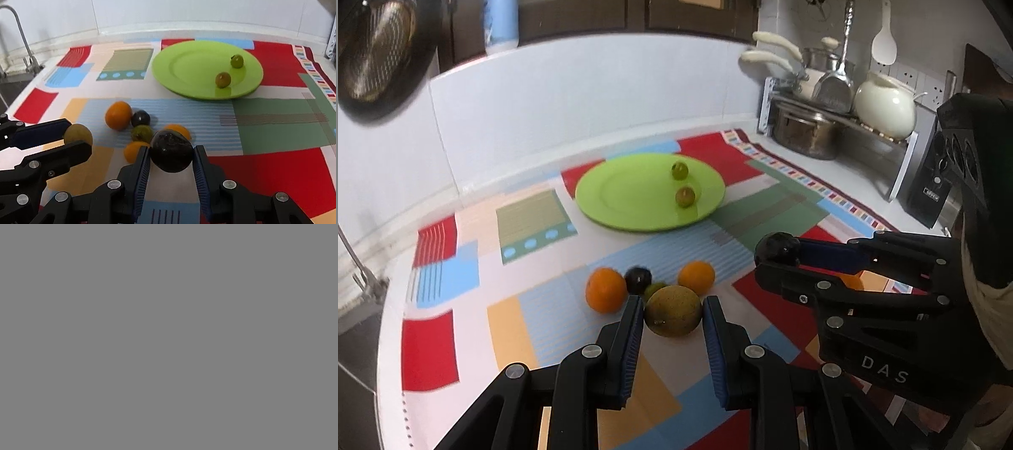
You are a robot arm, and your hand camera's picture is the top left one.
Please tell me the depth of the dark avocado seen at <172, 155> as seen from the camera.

4.1 inches

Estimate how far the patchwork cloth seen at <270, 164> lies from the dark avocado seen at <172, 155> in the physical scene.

6.1 inches

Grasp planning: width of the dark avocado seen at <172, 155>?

1.1 inches

